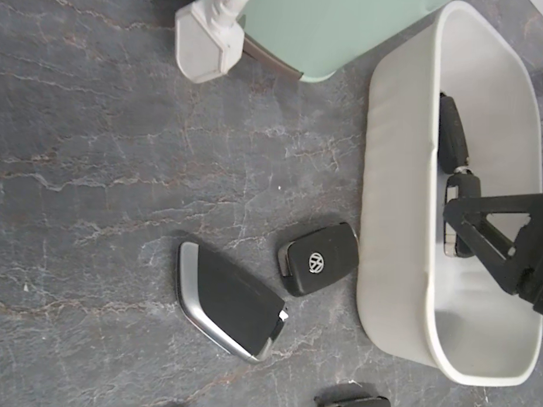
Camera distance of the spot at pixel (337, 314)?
approximately 0.276 m
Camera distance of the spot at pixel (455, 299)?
approximately 0.367 m
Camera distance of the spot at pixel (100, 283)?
approximately 0.178 m
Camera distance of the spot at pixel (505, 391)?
approximately 0.414 m
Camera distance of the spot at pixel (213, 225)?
approximately 0.223 m
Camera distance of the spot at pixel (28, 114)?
approximately 0.171 m
